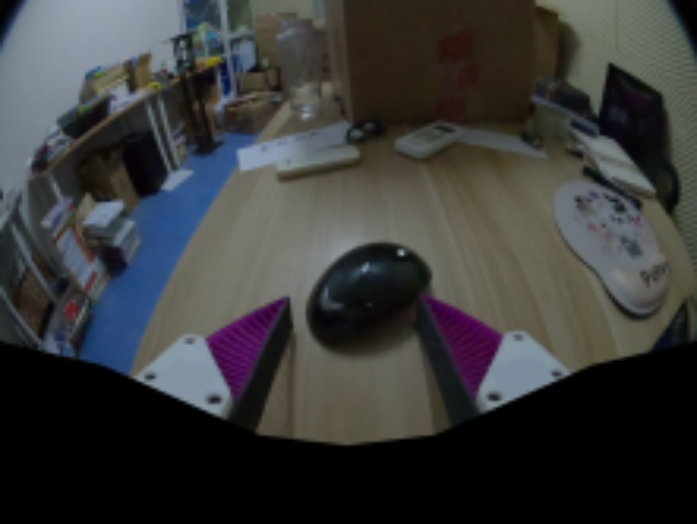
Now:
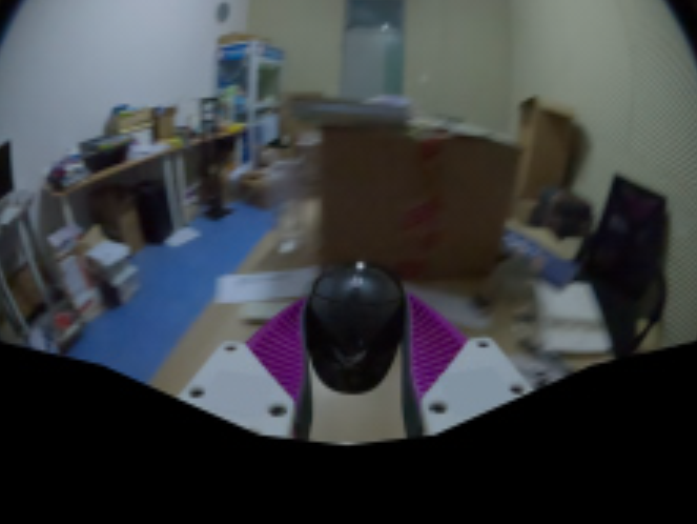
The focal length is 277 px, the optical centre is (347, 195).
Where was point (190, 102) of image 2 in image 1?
[163, 47]
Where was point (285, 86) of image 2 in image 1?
[256, 13]
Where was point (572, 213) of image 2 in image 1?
[571, 101]
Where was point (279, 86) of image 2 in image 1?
[250, 15]
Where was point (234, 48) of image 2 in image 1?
out of view
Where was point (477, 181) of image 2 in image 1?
[502, 17]
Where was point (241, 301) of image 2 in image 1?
[269, 164]
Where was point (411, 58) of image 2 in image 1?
out of view
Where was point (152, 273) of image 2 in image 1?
[153, 222]
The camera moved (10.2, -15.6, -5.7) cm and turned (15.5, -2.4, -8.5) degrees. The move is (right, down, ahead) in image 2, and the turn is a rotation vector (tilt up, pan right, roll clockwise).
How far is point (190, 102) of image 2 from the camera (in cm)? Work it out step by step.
In image 1: (163, 47)
Lens distortion: too large to triangulate
Depth by eye: about 271.5 cm
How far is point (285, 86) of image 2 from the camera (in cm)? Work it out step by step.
In image 1: (256, 13)
Lens distortion: too large to triangulate
Depth by eye: about 384.4 cm
